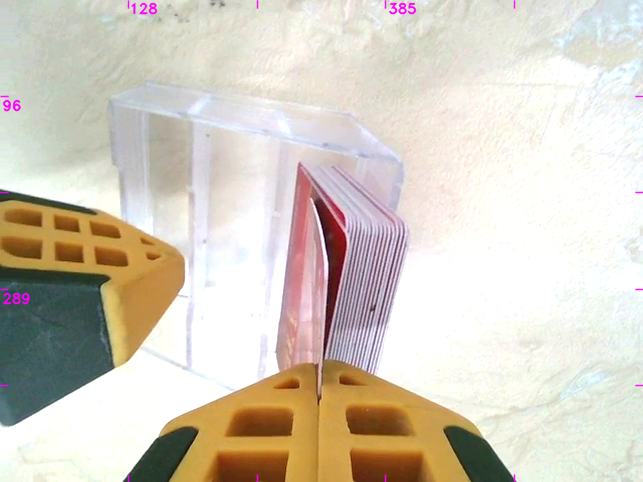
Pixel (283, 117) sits seventeen centimetres from the camera.
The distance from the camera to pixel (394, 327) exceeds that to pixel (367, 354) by nine centimetres.
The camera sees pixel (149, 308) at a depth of thirteen centimetres.
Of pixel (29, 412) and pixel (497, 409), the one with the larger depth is pixel (497, 409).
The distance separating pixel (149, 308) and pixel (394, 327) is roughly eleven centimetres.
